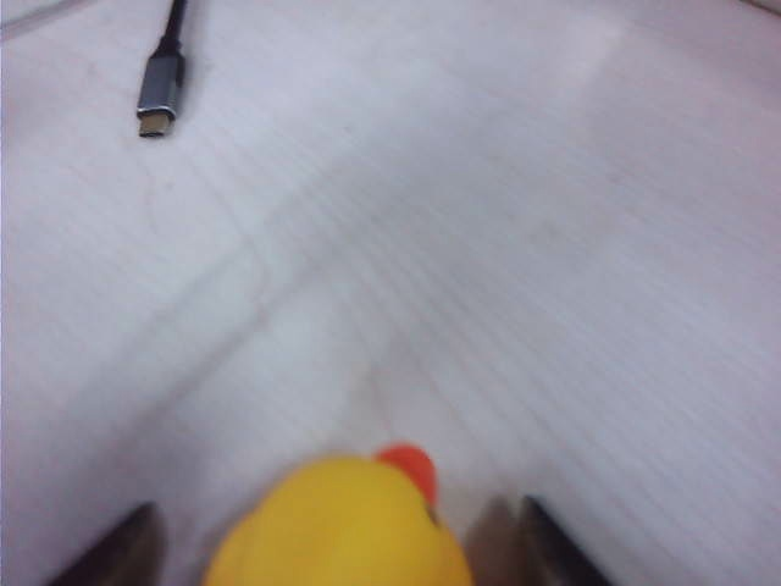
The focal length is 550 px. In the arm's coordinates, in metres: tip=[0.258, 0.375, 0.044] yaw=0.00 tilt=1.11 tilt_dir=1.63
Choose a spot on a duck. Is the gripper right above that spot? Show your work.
Duck: pixel (349, 518)
Spot straight below the gripper: (345, 507)
Gap right in the picture ≈ 0.004 m
Gap up in the picture ≈ -0.005 m
Picture right, in the arm's axes = (cos(yaw), sin(yaw)) = (cos(0.00), sin(0.00)) = (1.000, 0.000)
Picture up, in the arm's axes = (-sin(yaw), cos(yaw)) = (0.000, 1.000)
Move = gap right * picture right + gap up * picture up = 0.004 * (1.000, 0.000) + (-0.005) * (0.000, 1.000) = (0.004, -0.005) m
Target = tip + move = (0.258, 0.375) + (0.004, -0.005) = (0.262, 0.370) m
Length of the move = sqrt(0.004^2 + (-0.005)^2) = 0.006 m
Lined up (within 0.02 m)? 0.006 < 0.02, so yes
